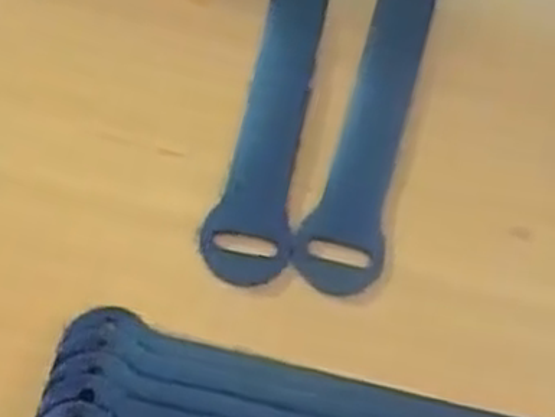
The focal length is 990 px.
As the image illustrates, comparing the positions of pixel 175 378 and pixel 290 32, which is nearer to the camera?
pixel 175 378

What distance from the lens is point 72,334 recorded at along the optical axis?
30.0 cm

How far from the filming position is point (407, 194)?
309 millimetres

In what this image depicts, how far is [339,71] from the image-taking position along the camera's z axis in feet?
1.063

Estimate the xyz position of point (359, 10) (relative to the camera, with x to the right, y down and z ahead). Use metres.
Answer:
(0.028, -0.067, 0.332)

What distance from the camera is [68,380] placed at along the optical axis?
29.2cm

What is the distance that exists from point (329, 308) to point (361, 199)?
35 millimetres

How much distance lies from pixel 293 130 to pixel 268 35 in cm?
3.6

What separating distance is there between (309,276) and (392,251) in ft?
0.087

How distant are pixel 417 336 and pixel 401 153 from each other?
0.192ft

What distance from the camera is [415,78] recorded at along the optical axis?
0.323m

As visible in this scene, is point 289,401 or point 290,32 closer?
point 289,401

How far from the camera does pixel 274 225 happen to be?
310 mm

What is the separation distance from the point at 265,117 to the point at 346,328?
7.3 centimetres

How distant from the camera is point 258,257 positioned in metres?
0.308

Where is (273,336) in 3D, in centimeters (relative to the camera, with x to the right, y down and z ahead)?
(-0.1, 3.8, 30.1)

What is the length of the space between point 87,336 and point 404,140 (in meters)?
0.114

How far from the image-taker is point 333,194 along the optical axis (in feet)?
1.024

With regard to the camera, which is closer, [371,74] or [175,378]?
[175,378]

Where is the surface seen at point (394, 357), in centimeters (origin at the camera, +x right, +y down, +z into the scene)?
(3.5, 4.4, 29.4)

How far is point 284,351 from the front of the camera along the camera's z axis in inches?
11.79
